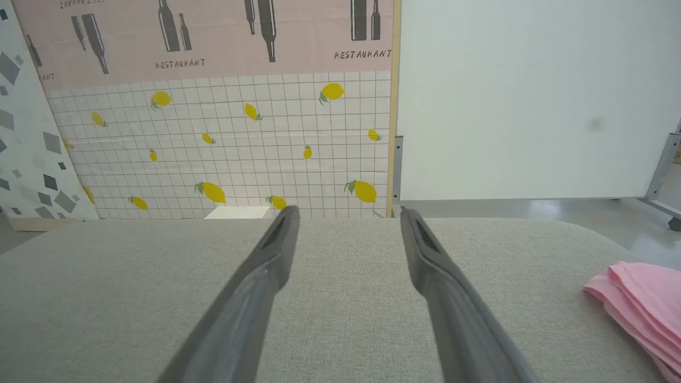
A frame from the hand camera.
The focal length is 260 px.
In three-dimensional space, how far apart are the white wall panel seen at (532,96) and the point at (395,15) in cm? Format: JSON
=> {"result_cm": 60.8}
In three-dimensional space, how far apart are the point at (340,144) and the point at (513,240) in cm? Format: JSON
=> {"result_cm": 62.3}
In three-dimensional space, how far apart are the point at (165,174) and the point at (310,155) in cm? Format: JSON
=> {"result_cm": 58.0}
